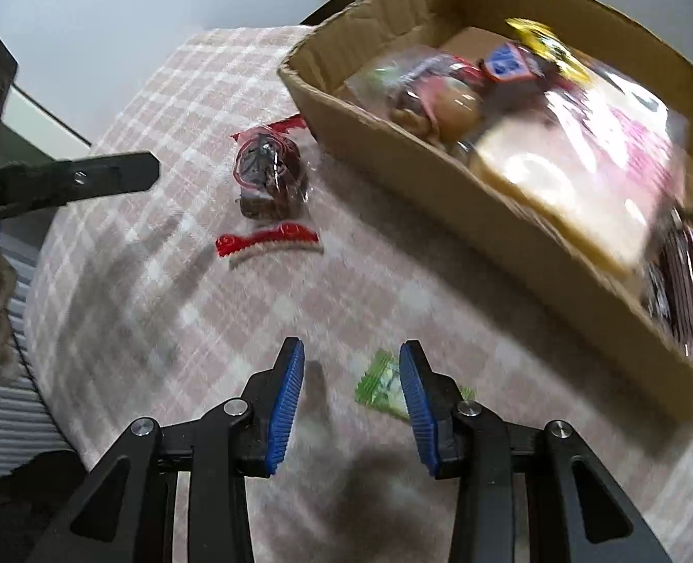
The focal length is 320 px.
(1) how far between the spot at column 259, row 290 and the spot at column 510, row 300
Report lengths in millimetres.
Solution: 121 millimetres.
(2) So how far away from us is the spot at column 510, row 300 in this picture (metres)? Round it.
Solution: 0.12 metres.
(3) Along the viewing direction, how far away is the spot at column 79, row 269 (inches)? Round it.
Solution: 8 inches.
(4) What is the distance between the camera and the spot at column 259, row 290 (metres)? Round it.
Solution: 0.16 metres.
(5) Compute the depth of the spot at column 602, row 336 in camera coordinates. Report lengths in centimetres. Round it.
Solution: 9 centimetres.
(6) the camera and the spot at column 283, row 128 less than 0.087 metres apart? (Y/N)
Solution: N.
